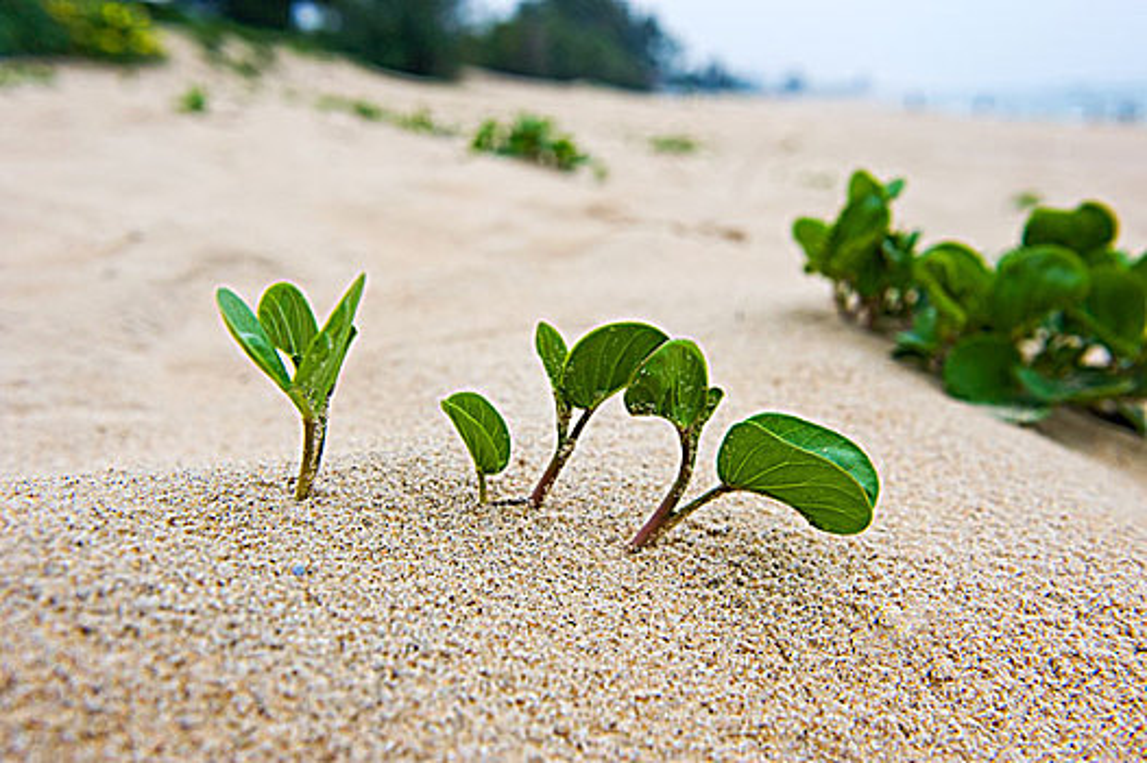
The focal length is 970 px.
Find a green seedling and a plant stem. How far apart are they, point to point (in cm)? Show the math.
Green seedling: pixel (788, 476), depth ≈ 34.0 cm
Plant stem: pixel (672, 491), depth ≈ 37.0 cm
Offset in the image plane ≈ 3.8 cm
Depth offset = 37.0 − 34.0 = 3.0 cm
Total distance = √(offset in the image plane² + depth offset²) = √(3.8² + 3.0²) = 4.8 cm
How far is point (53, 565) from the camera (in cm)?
30.8
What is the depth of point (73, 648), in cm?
28.5
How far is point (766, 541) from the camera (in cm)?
39.6
